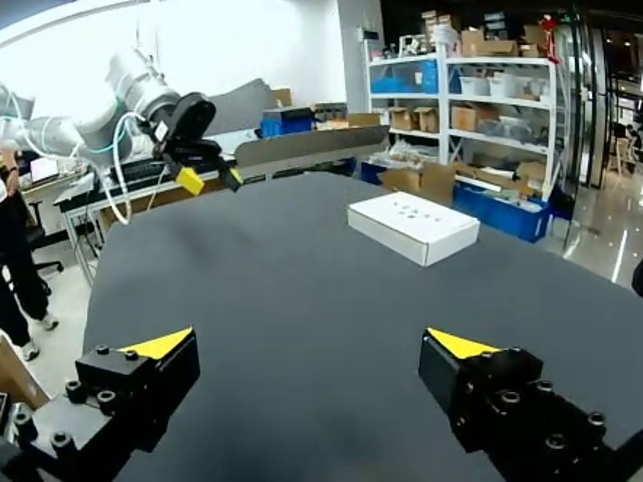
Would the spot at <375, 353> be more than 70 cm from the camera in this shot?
no
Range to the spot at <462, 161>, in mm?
2960 mm
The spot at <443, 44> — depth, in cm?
241.4 cm
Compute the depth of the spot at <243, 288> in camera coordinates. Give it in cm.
40.2 cm
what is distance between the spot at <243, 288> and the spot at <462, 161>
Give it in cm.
315.9 cm
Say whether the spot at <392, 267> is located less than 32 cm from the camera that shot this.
no
